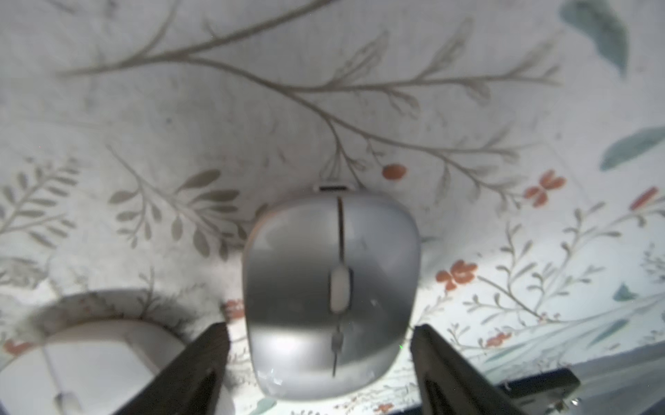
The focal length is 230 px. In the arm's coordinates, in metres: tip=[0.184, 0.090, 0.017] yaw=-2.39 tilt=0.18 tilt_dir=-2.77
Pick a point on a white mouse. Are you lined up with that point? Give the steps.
White mouse: at (90, 363)
Going straight down, the gripper lands at: (324, 336)
Gap right in the image ≈ -0.083 m
Gap up in the image ≈ 0.005 m (measured parallel to the ground, though from here the point appears below the landing spot)
Image right, in the arm's axes = (cos(yaw), sin(yaw)) = (cos(-2.39), sin(-2.39)) = (-0.731, -0.683)
Image up, in the arm's axes = (-sin(yaw), cos(yaw)) = (0.683, -0.731)
Move = gap right * image right + gap up * image up = -0.083 * (-0.731, -0.683) + 0.005 * (0.683, -0.731) = (0.064, 0.053) m
New position = tip + move = (0.184, 0.090) + (0.064, 0.053) = (0.248, 0.143) m
Distance to move = sqrt(0.064^2 + 0.053^2) = 0.083 m
Lined up (within 0.02 m)? 0.083 >= 0.02, so no
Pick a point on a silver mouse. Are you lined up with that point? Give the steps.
Silver mouse: at (331, 273)
Going straight down, the gripper lands at: (324, 336)
Gap right in the image ≈ 0.002 m
Gap up in the image ≈ 0.035 m
Image right, in the arm's axes = (cos(yaw), sin(yaw)) = (cos(-2.39), sin(-2.39)) = (-0.731, -0.683)
Image up, in the arm's axes = (-sin(yaw), cos(yaw)) = (0.683, -0.731)
Move = gap right * image right + gap up * image up = 0.002 * (-0.731, -0.683) + 0.035 * (0.683, -0.731) = (0.022, -0.027) m
New position = tip + move = (0.184, 0.090) + (0.022, -0.027) = (0.206, 0.063) m
Distance to move = sqrt(0.022^2 + (-0.027)^2) = 0.035 m
Lined up (within 0.02 m)? 0.035 >= 0.02, so no
